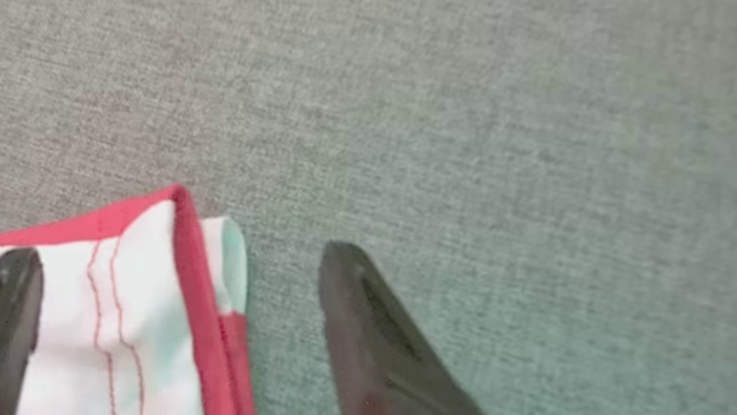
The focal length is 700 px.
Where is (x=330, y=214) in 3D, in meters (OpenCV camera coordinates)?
(-0.008, 0.002, 0.153)

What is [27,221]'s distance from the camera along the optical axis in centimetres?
15.4

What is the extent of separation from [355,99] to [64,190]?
7.0 centimetres

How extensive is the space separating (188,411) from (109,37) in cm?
9.3

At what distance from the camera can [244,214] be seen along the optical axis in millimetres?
154

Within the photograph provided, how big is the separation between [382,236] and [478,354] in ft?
0.095

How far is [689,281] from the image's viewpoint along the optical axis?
14.6cm

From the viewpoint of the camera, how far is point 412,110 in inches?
6.18

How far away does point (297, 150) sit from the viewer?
0.514ft

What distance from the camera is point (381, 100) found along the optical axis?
6.21 inches

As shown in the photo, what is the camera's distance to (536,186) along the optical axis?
0.498ft

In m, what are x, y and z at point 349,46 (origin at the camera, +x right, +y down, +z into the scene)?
(-0.004, -0.036, 0.161)

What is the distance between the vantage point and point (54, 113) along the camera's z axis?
16.2cm

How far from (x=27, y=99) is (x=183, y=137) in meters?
0.044

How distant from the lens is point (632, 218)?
149mm

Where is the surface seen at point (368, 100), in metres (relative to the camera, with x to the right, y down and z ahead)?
(0.000, -0.023, 0.158)

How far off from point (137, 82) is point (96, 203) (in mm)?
31

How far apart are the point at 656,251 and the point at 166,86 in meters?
0.105
